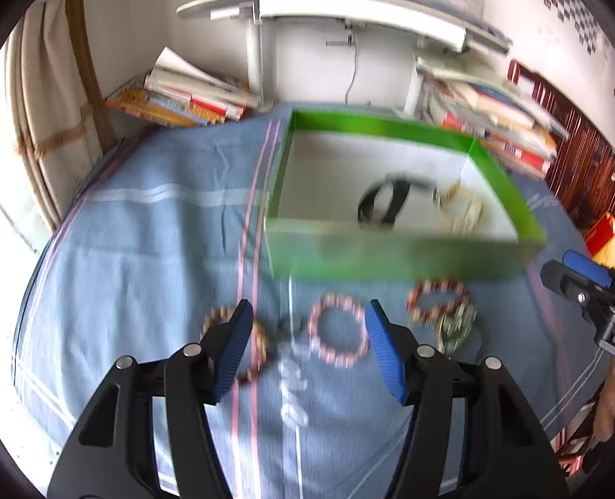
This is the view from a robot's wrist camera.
### The surface at (211, 220) vs the surface at (279, 55), which is nearer the lens?
The surface at (211, 220).

### What is the Euclidean distance between the surface at (235, 57) and the surface at (308, 46)? [m] Roughly is fine.
Roughly 0.16 metres.

### depth from camera for the surface at (235, 57)
[m] Roughly is fine.
It's 0.40 metres away.

### From the viewpoint of this shot, is the surface at (317, 191) under 0.6 metres away? (yes/no)
yes

### In three-dimensional space, how far apart are the surface at (279, 55) and the surface at (211, 220)? [m] Roughly is fine.
0.43 metres or so.

### In terms of depth, which comes first from the camera: the surface at (382, 347) or the surface at (255, 159)?
That would be the surface at (382, 347).

### Find the depth of the surface at (308, 46). [m] Roughly is fine.
0.39 metres, roughly.

